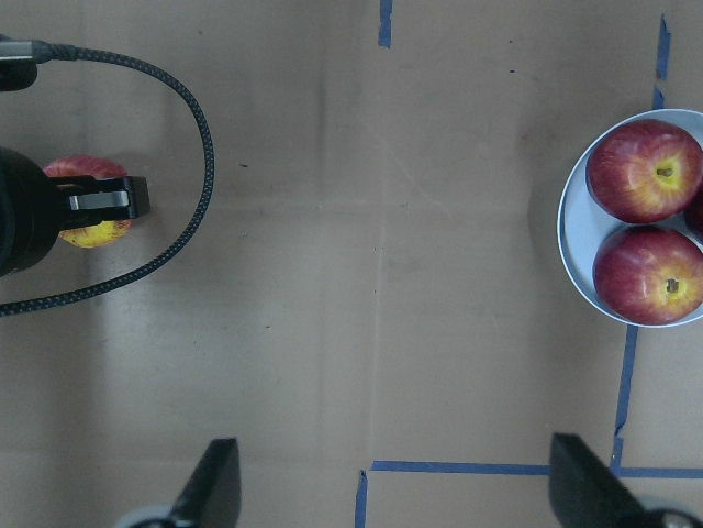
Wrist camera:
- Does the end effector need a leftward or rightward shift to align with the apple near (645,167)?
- Right
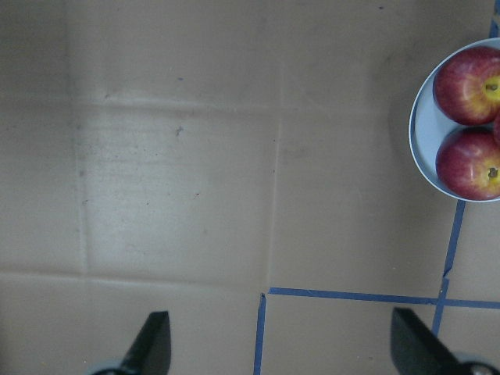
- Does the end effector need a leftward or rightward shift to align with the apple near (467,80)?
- Right
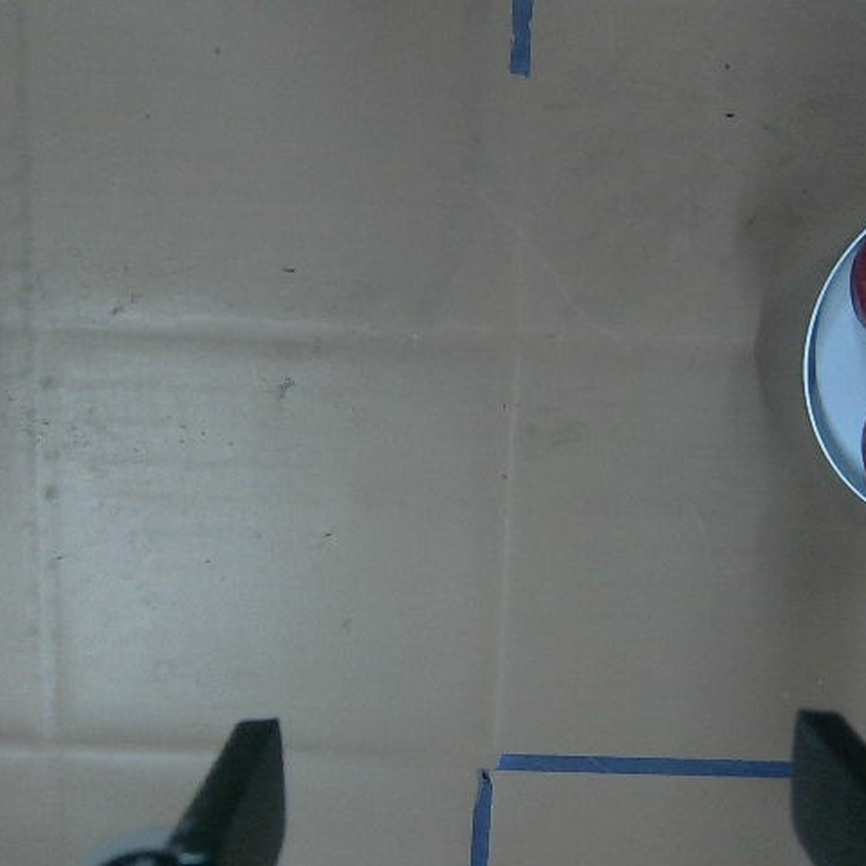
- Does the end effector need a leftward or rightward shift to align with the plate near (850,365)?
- Right
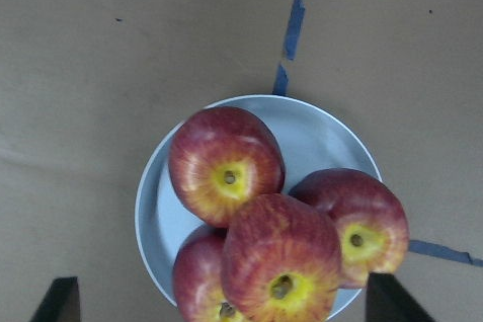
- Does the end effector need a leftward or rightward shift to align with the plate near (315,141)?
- Right
